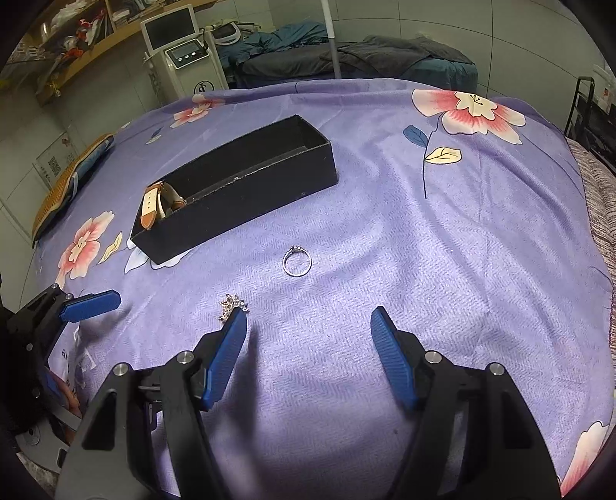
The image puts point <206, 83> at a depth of 1.092 m.
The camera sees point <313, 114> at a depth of 0.320 m.
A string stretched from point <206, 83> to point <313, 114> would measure 1.279 m.
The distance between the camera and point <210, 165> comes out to 0.242 m.
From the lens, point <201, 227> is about 0.192 m away.
